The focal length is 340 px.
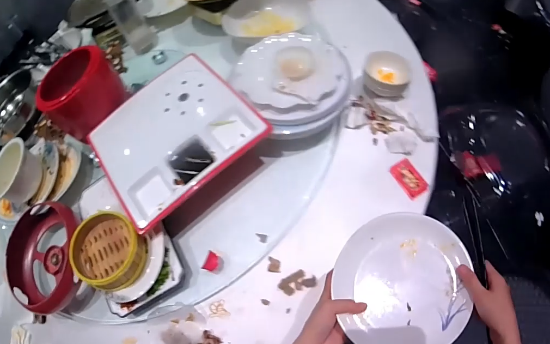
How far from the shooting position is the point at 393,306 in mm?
410

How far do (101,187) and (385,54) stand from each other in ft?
2.686

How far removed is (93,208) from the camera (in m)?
0.775

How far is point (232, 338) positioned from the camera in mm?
642

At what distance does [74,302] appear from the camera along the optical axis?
27.41 inches

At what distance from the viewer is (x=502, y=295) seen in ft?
1.138

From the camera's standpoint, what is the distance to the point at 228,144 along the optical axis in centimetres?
69.3

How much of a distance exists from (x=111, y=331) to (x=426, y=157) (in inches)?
34.50

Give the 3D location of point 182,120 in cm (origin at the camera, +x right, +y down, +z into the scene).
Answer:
(-21.0, -12.3, 74.1)

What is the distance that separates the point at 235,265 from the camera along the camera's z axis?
70.5cm

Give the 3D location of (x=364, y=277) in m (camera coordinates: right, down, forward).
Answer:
(0.125, 0.143, 0.434)

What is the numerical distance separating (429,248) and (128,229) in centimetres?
59.4

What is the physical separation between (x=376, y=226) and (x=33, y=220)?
90.9cm

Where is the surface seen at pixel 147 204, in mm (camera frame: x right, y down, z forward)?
(-265, 58, 656)

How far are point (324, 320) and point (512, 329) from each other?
10.30 inches

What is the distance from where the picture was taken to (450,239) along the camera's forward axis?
427 mm

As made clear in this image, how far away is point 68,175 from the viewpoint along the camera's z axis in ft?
2.683
